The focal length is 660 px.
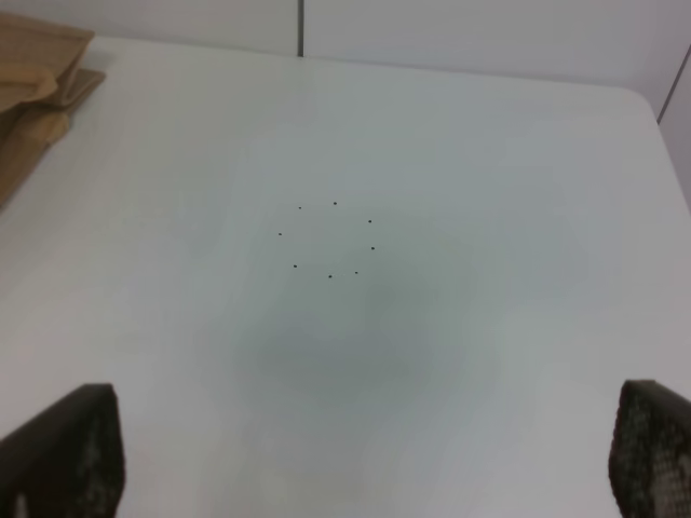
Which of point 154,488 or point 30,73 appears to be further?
point 30,73

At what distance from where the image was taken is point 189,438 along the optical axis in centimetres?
41.0

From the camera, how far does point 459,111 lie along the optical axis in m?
0.654

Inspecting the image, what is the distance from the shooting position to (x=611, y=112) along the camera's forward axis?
0.664 metres

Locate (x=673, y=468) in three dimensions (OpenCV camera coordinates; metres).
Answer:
(0.050, 0.032, 0.103)

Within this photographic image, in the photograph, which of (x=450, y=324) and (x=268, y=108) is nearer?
(x=450, y=324)

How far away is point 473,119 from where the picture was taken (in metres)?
0.647

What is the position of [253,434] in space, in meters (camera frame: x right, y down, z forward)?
(-0.059, 0.109, 0.413)

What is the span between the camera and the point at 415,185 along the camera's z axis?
578mm

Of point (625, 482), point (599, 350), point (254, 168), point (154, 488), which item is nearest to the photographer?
point (625, 482)

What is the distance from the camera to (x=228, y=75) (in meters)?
0.679

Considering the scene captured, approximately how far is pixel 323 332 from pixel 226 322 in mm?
70

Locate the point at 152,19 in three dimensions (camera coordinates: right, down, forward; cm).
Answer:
(-20.6, -25.4, 70.1)

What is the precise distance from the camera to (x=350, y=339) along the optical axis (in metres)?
0.465

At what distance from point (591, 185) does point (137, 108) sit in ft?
1.398

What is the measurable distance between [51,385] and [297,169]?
0.877 feet

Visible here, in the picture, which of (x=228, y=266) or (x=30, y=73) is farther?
(x=30, y=73)

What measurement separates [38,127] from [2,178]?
69mm

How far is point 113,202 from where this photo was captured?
0.546 metres

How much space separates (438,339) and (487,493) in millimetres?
112

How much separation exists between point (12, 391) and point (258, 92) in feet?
1.203

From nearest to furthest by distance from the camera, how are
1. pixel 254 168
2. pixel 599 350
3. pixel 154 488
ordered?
1. pixel 154 488
2. pixel 599 350
3. pixel 254 168

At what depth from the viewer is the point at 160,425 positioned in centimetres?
41.5
